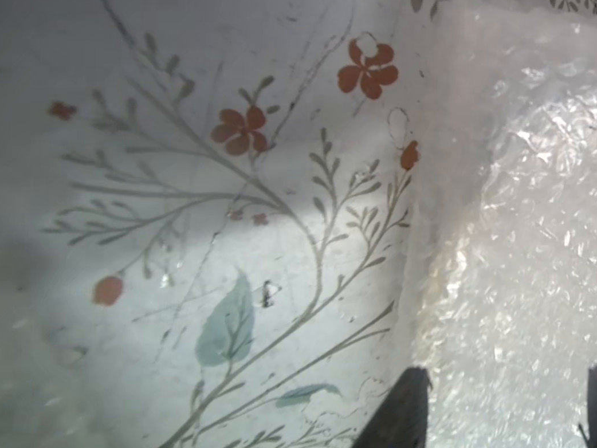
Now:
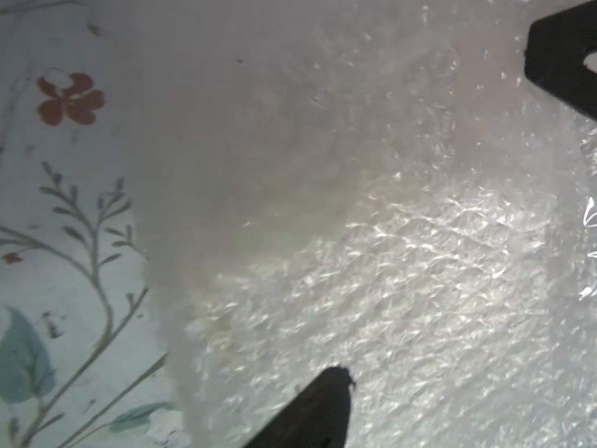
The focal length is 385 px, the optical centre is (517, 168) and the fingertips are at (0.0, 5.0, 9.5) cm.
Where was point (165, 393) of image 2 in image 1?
[333, 376]
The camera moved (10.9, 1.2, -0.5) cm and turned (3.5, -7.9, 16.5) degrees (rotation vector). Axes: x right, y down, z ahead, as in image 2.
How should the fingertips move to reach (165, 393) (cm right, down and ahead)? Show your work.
Same point in image 1: (333, 376)
Lens distortion: small
Corrected for the turn = (333, 376) rotated by (-3.5, 7.9, -16.5) degrees = (456, 434)
Shift in x = 456 - 165 = 291 px
Pixels from centre = 456 - 517 = -61 px
Depth = (focal length · move right - pixels from centre · move ahead) / shift = (385 · 10.9 - (-61) · (-0.5)) / 291 = (4196.5 - 30.5) / 291 = 4166 / 291 = 14.3 cm
Right of the camera ≈ -13.1 cm
Down from the camera ≈ 7.9 cm
From the fingertips = (right, down, depth) - fingertips = (-13.1, 7.9, 14.3) - (0.0, 5.0, 9.5) = (-13.1, 2.9, 4.8) cm
Would closing now pinch that exact spot? no
